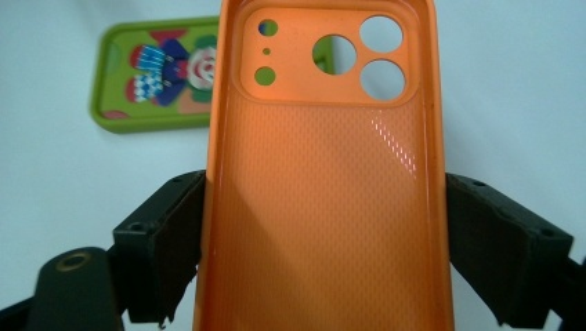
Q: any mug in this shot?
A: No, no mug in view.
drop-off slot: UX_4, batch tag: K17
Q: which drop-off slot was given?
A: UX_4
Q: Tell me how far into the scene the point at <346, 122> sits, measured from the camera. (Unit: millimeters) No need to be exact. Digits only.
A: 93
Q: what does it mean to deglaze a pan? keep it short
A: Loosening the browned bits with liquid.
Q: Which one is deeper in the image, the orange case seen at <325, 192> or the point at <35, 177>?
A: point at <35, 177>
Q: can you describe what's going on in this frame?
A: A gripper with two black fingers is around an orange phone case with a textured inner face and several round cutouts near the top. Behind it on a pale surface is a green rectangular item with a colorful clown-like figure on it.
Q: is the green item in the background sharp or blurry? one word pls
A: Blurry
